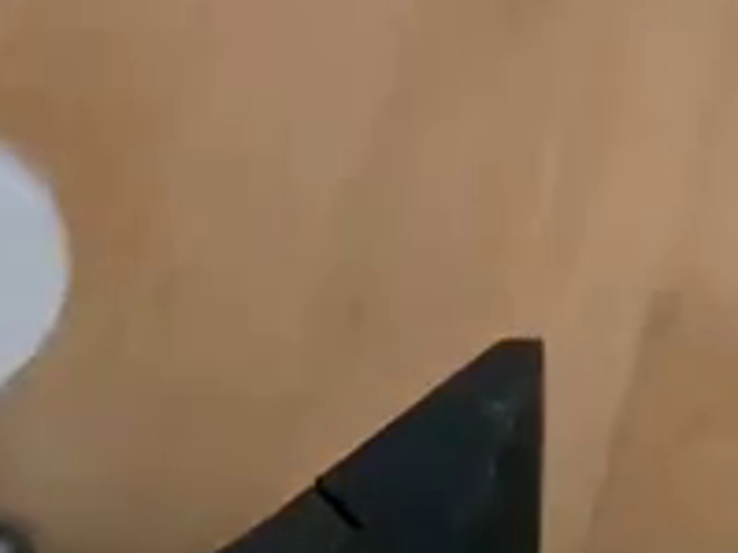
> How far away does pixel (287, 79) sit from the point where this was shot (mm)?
282 mm.
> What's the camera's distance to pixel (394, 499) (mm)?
73 mm.
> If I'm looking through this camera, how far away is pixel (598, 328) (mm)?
326 mm.
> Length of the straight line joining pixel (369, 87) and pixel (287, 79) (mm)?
20 mm.
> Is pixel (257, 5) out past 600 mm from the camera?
Nope.
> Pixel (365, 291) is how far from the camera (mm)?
299 mm.
